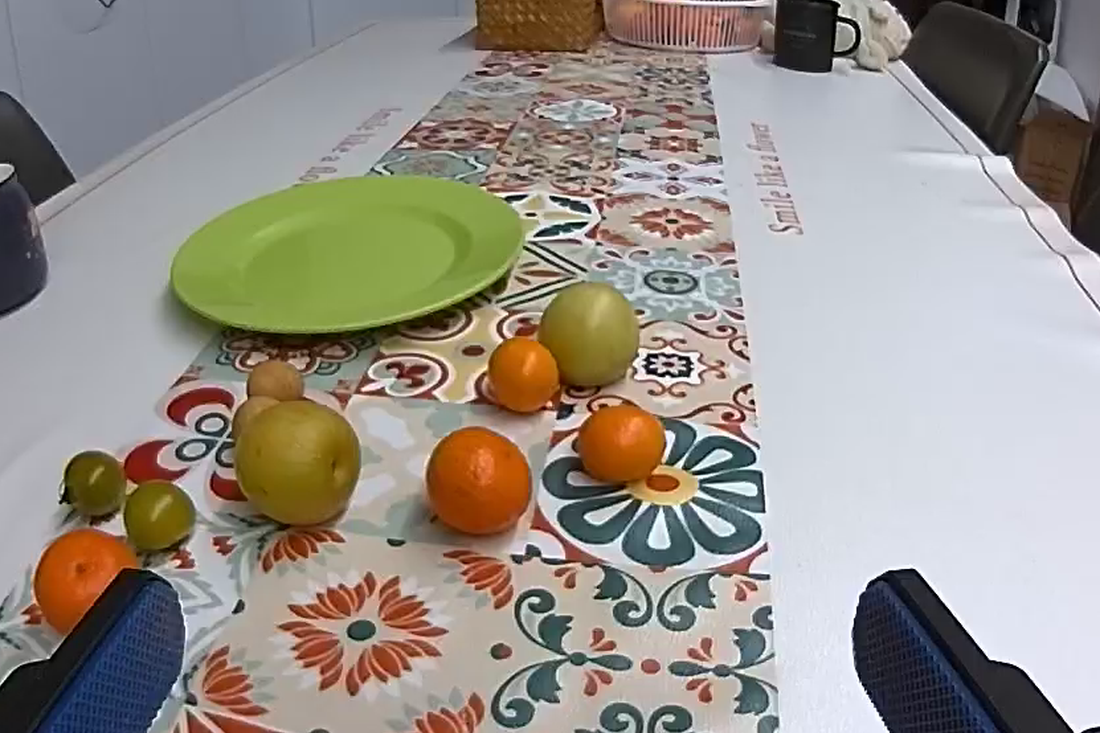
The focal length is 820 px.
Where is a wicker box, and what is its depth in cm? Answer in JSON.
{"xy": [547, 8], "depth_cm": 105.5}
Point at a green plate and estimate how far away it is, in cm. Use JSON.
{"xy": [334, 253], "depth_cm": 52.2}
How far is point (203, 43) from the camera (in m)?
1.646
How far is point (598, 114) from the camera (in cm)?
80.4
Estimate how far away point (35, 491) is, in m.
0.326
